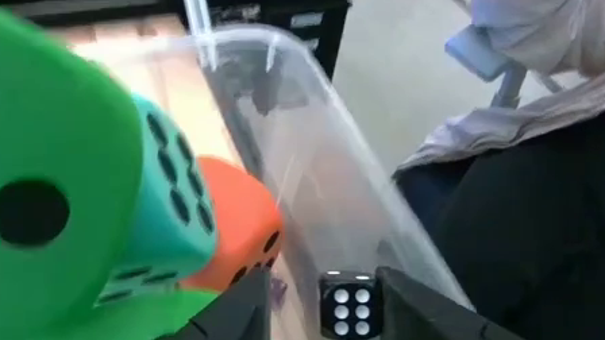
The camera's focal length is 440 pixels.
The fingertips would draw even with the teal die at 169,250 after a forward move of 6.1 centimetres.
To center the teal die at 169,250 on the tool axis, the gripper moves 5.7 centimetres to the left and 2.1 centimetres down.
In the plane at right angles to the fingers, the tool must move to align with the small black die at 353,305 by 0.5 centimetres to the right and 0.1 centimetres down.
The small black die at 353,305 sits 10.1 centimetres from the camera.
